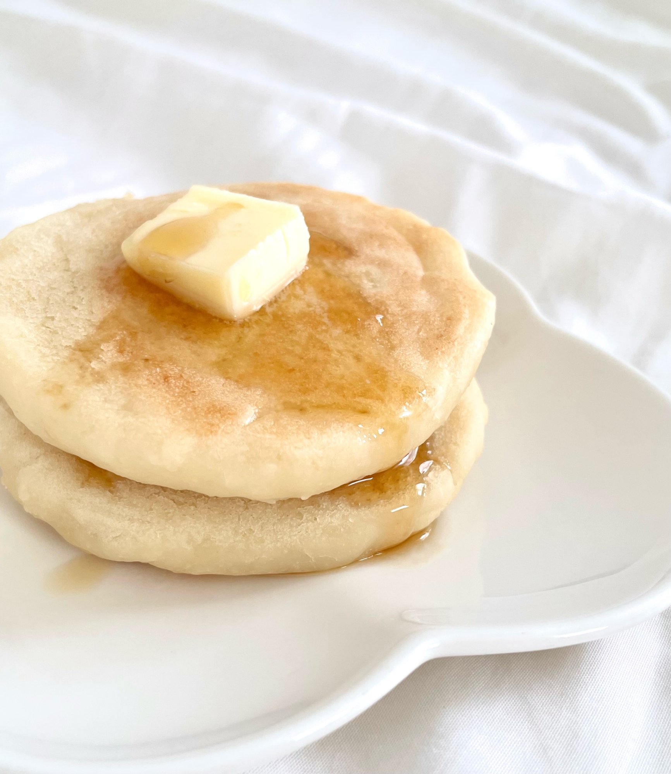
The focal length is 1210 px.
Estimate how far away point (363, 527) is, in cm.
22.0
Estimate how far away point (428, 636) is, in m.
0.199
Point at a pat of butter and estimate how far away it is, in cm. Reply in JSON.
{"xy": [222, 250], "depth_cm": 22.5}
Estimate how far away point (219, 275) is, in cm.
21.8
